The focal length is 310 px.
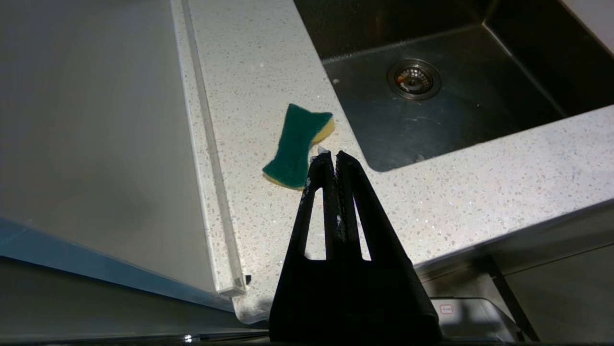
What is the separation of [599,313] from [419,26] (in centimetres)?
78.0

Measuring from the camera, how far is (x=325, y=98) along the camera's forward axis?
37.2 centimetres

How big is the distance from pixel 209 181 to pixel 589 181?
1.280 ft

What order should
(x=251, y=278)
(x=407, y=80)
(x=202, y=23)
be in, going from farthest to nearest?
(x=407, y=80) > (x=202, y=23) > (x=251, y=278)

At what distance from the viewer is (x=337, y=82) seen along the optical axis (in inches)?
27.03

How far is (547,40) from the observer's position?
0.59 m

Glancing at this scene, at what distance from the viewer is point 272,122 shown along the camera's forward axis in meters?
0.36

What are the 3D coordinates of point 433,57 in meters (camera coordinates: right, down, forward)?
(0.283, -0.270, 0.693)

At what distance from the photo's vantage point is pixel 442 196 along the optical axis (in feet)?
1.03

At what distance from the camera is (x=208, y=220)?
0.883 feet

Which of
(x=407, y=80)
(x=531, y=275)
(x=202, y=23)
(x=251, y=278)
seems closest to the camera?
(x=251, y=278)

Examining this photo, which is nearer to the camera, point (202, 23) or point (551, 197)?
point (551, 197)

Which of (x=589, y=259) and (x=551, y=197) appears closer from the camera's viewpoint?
(x=551, y=197)

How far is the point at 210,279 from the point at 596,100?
67.7 centimetres

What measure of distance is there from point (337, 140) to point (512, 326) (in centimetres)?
85.2

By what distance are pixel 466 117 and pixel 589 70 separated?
20.0 cm

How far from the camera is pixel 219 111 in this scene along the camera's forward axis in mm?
362

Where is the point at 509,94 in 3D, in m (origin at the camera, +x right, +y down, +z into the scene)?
(0.410, -0.169, 0.626)

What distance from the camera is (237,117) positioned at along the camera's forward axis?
35.9cm

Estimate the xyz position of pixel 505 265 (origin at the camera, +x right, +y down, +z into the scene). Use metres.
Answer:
(0.626, 0.273, 0.972)

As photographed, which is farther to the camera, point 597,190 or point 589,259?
point 589,259

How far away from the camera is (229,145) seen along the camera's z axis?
1.121 feet

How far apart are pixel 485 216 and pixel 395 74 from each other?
18.33 inches
